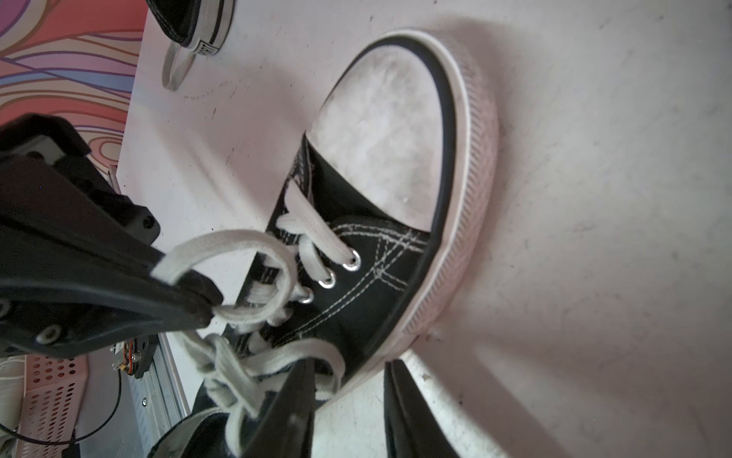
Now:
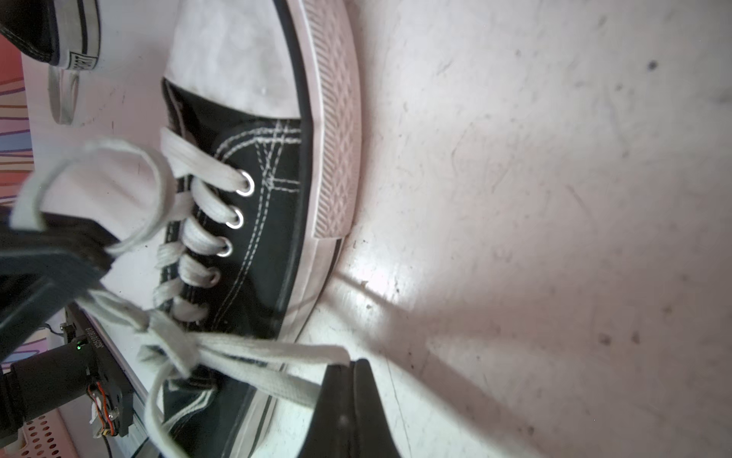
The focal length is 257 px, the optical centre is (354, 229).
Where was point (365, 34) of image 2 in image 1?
[504, 158]
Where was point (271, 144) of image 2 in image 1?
[394, 245]
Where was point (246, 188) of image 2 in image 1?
[351, 264]
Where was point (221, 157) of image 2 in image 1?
[339, 232]
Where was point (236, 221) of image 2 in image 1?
[327, 281]
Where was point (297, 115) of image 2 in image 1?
[429, 229]
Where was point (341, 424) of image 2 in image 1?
moved
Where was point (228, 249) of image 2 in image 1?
[308, 298]
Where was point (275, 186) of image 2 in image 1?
[382, 277]
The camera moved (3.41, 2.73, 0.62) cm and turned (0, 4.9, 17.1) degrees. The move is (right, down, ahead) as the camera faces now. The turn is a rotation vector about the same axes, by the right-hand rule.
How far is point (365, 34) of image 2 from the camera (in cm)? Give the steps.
Match in image 1: (504, 158)
Lens distortion: small, but non-square pixels can throw off triangulation
Depth ≈ 9.3 cm
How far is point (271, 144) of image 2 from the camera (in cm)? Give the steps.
Match in image 1: (394, 245)
Lens distortion: small
With the camera's turn undone = (394, 245) rotated by (0, -4.9, -17.1) degrees = (375, 236)
Parallax in x = 375 - 271 = 104 px
Pixels from centre = 375 - 354 = 21 px
Depth = (focal length · move right - pixels from centre · move ahead) / parallax = (257 · 3.41 - 21 · 0.62) / 104 = (876.37 - 13.02) / 104 = 863.35 / 104 = 8.3 cm
